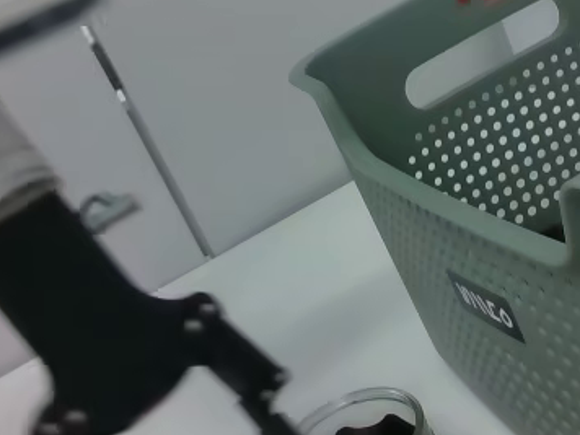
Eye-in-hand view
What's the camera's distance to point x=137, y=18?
77.5 centimeters
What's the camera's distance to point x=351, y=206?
82.0 centimeters
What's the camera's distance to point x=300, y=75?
50.4 centimeters
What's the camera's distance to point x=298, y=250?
79.1 centimeters
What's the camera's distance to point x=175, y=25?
78.6 centimeters
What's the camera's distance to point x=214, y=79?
81.0 centimeters
